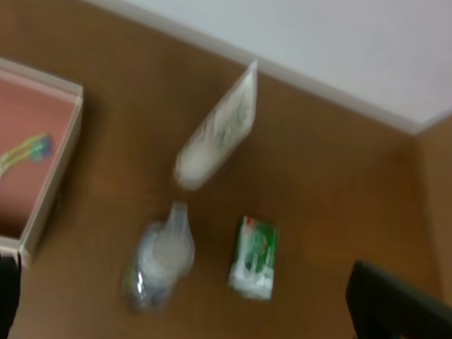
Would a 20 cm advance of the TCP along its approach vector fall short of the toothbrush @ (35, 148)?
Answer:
Yes.
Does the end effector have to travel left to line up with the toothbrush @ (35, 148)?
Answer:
Yes.
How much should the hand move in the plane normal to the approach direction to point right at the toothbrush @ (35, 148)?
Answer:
Left 19.5 cm; down 9.5 cm.
